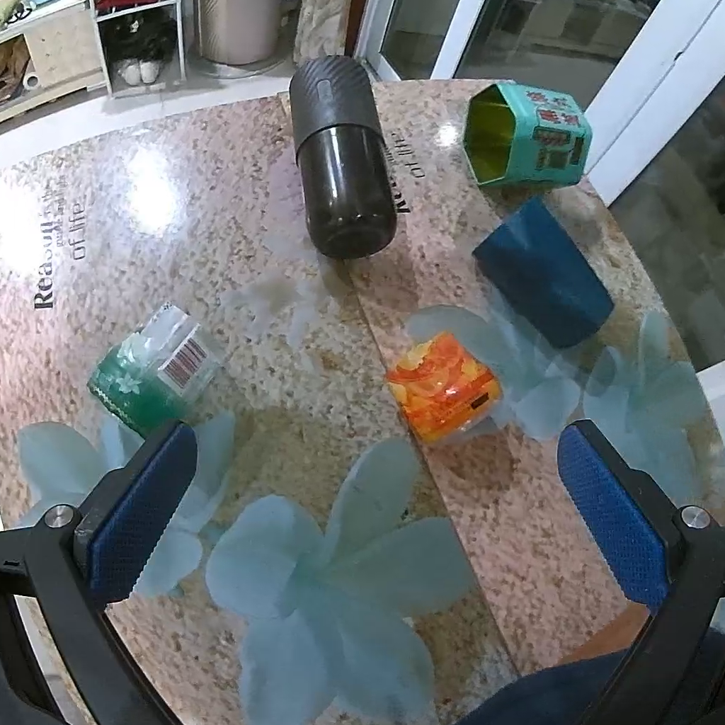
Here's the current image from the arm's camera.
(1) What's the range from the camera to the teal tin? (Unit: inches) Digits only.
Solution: 13.6
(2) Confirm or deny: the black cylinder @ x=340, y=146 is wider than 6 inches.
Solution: No.
